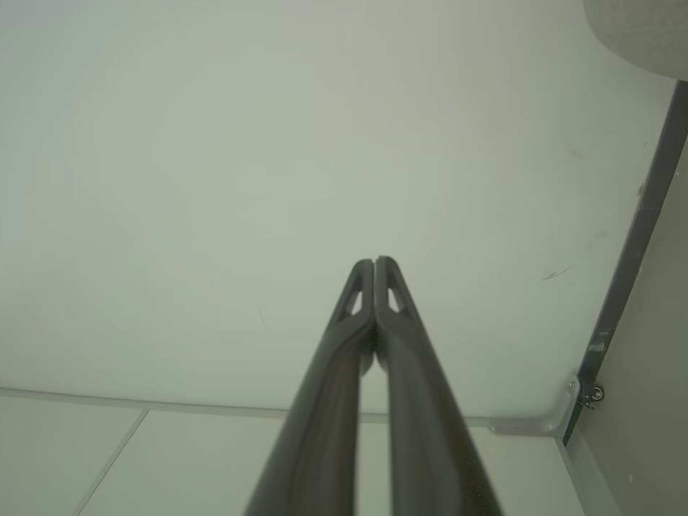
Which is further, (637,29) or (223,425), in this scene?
(223,425)

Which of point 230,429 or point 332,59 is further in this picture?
point 230,429

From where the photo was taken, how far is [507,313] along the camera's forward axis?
85.1 centimetres

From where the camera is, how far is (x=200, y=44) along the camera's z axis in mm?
641

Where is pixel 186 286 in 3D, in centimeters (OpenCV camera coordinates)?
(-39.3, 7.2, 89.5)

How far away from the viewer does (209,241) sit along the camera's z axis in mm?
829

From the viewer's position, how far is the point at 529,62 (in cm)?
60.8

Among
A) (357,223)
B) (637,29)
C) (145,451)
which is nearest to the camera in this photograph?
(637,29)

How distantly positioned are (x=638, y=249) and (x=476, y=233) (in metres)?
0.35

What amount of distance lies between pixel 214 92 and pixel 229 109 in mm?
36

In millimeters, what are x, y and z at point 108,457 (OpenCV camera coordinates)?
(-649, 549, 941)

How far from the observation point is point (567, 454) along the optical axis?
907 mm

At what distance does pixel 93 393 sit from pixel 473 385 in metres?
1.21

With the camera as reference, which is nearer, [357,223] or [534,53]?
[534,53]

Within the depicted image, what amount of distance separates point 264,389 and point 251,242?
486 mm

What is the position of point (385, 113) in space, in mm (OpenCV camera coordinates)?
(77, -264, 669)

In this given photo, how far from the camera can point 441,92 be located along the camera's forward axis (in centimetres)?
64.4

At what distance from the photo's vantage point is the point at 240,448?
958 millimetres

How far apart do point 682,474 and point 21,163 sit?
148.9 centimetres

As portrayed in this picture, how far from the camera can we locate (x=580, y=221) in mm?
727

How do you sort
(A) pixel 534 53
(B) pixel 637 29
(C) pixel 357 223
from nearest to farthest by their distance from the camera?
(B) pixel 637 29 → (A) pixel 534 53 → (C) pixel 357 223

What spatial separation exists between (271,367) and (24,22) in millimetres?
888

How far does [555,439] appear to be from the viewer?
3.126 ft
